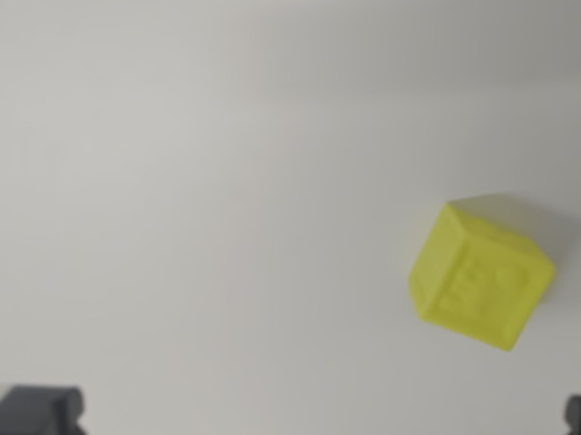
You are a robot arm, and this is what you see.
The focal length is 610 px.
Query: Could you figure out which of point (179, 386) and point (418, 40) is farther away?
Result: point (179, 386)
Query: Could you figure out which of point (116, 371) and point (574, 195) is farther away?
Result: point (116, 371)
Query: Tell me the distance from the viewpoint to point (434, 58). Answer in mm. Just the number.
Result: 338
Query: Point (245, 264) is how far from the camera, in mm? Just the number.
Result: 379
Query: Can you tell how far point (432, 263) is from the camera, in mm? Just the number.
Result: 340
